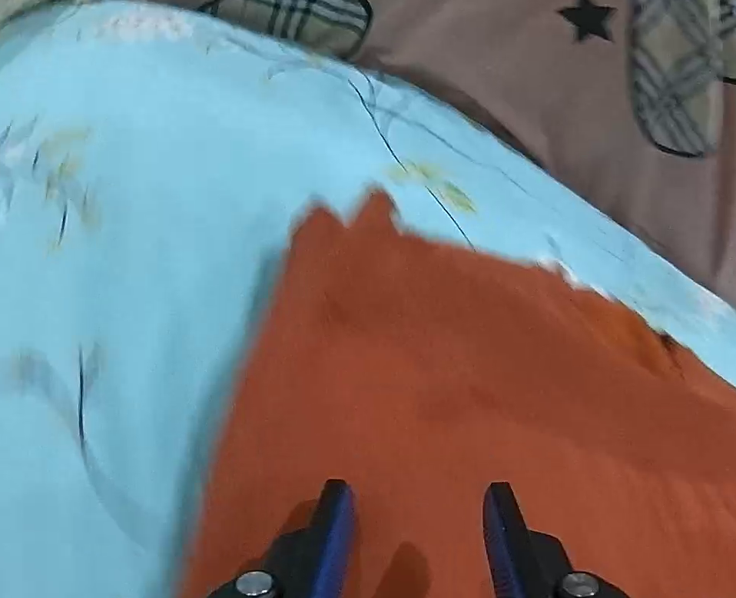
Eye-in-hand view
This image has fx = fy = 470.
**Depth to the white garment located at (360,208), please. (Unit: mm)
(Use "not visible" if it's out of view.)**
not visible

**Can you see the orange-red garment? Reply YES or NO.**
YES

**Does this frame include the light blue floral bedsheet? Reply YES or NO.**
YES

